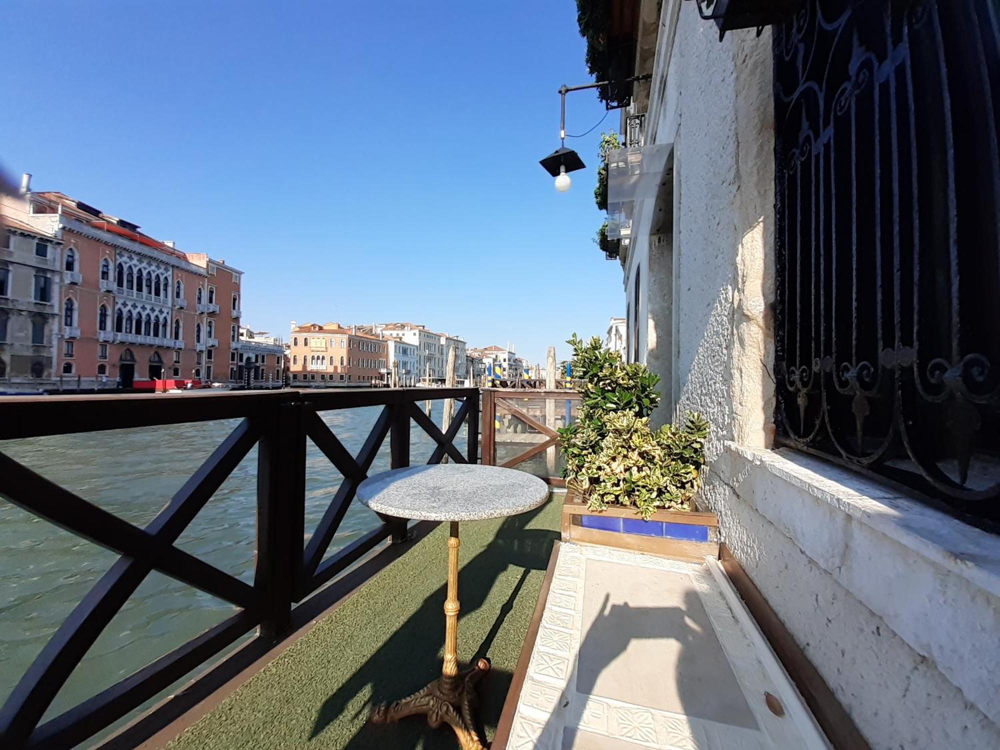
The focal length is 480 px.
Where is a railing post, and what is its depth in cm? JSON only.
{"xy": [280, 515], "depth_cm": 167.6}
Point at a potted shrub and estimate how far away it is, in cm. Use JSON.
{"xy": [631, 462], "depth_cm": 188.0}
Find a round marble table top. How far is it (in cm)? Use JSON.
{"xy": [453, 492], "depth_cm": 147.0}
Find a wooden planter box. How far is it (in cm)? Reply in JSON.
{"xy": [640, 531], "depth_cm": 184.3}
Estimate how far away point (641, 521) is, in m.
1.837
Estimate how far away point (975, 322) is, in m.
0.885
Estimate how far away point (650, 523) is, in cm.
183.4
